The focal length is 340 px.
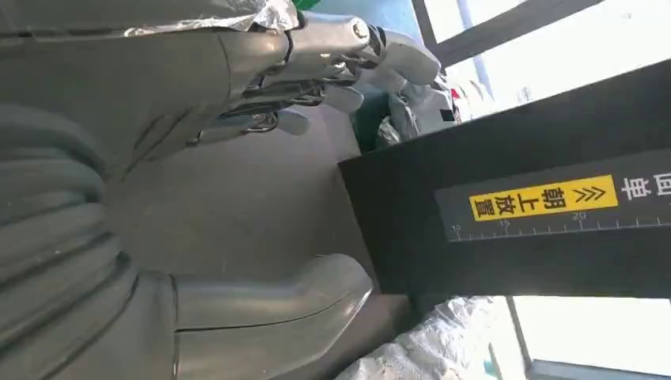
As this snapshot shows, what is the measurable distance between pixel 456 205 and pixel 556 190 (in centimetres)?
7.6

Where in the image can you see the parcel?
[427, 357]

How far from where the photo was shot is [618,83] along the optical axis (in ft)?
0.68

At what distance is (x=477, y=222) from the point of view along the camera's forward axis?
28.6 cm

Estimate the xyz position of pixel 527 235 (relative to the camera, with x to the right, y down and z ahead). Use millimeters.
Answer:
(145, 35, 264)

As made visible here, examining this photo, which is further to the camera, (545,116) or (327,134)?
(327,134)

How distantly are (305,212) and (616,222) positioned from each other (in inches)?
9.19

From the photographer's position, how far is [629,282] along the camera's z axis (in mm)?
230

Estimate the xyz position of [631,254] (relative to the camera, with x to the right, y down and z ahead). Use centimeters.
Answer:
(19.5, 4.2, 22.5)

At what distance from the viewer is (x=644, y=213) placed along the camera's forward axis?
216 mm

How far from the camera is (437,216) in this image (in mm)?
306

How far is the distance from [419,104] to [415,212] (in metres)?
0.18

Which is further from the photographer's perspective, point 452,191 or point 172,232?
point 452,191

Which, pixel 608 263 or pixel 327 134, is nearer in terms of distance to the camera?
pixel 608 263

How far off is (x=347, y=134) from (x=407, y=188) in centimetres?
10.8

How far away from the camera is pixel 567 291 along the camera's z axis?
256 millimetres

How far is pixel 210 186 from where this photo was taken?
24.0 centimetres

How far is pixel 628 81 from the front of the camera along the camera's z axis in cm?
20.4
